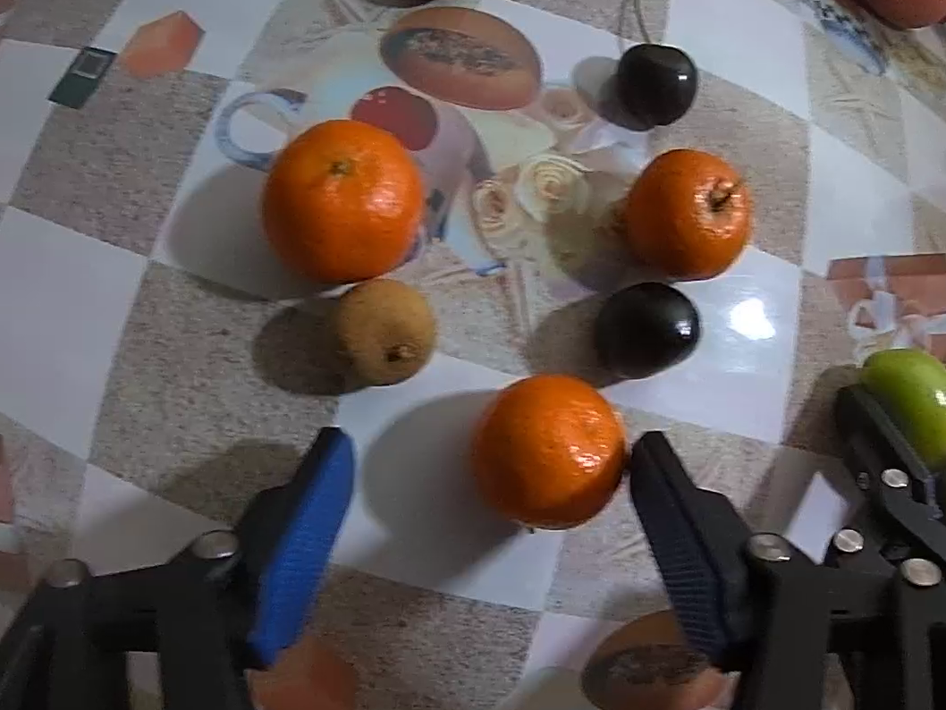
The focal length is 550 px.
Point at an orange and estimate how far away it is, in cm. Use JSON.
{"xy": [548, 447], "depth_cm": 11.2}
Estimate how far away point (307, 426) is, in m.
0.13
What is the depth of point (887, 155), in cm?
19.0
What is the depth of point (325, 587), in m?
0.12
